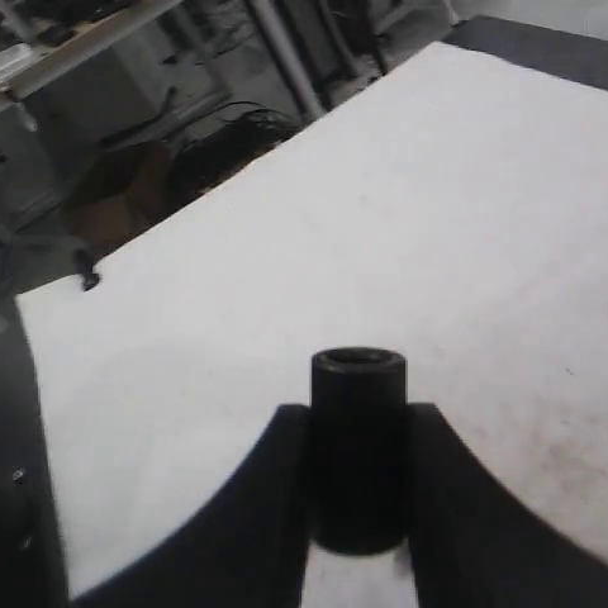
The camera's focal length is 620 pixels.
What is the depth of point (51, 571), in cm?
43.7
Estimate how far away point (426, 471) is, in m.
0.092
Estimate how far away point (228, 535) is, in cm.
7.3
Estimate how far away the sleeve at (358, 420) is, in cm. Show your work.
Physical size ≈ 3.5 cm
Edges: (358, 347), (358, 555)
Size in pixels = 555 - 347 = 208 px
Distance = focal length · physical size / size in pixels = 620 · 3.5 / 208 = 10.4 cm
